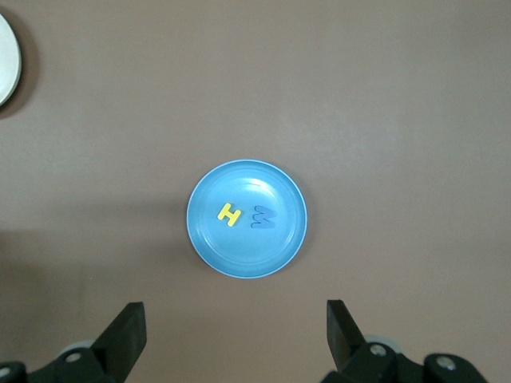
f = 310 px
Would you mind estimating how wide the blue plate at (247,211) is?
Answer: 19.7 cm or so.
